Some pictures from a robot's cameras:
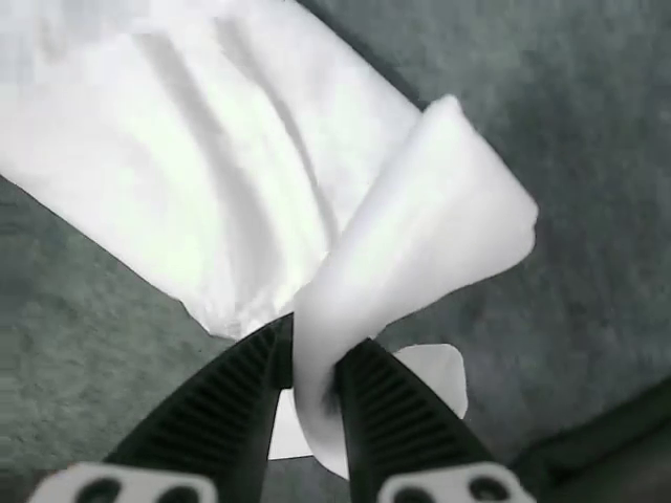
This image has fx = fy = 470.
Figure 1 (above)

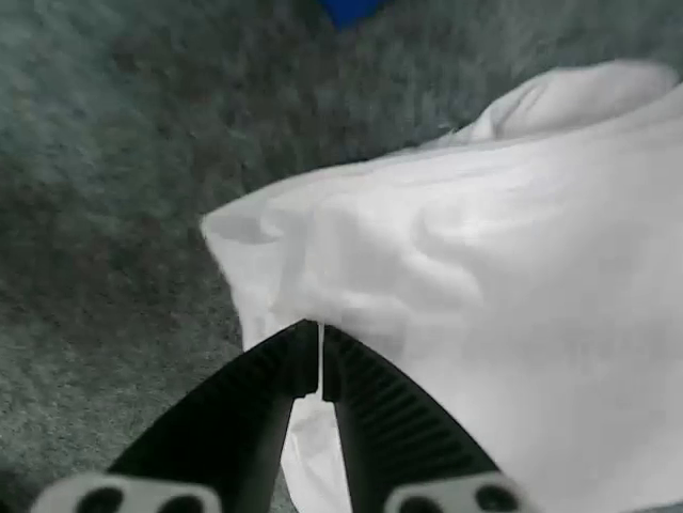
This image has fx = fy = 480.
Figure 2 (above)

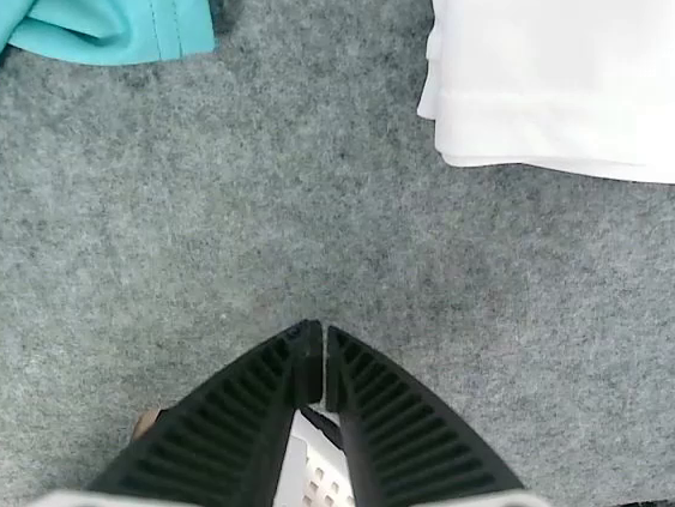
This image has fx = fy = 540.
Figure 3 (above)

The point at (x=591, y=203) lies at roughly 21.1cm from the camera.
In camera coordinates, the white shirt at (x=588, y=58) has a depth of 14.9cm.
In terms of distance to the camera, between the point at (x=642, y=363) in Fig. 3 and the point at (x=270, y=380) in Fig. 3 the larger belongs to the point at (x=642, y=363) in Fig. 3.
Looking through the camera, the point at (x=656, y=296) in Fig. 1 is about 23.3cm away.
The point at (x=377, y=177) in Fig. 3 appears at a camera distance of 21.1cm.
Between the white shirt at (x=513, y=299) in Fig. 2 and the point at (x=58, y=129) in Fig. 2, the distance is 14.4cm.
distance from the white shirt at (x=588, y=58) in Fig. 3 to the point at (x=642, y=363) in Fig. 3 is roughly 15.2cm
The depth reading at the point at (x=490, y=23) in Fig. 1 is 19.0cm.
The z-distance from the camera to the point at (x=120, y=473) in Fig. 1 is 7.1cm.
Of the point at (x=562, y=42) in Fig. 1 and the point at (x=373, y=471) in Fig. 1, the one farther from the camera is the point at (x=562, y=42) in Fig. 1.
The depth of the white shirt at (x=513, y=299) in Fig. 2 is 14.7cm.
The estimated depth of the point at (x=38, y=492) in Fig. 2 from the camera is 22.8cm.
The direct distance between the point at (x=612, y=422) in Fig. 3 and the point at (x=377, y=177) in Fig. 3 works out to 16.2cm.
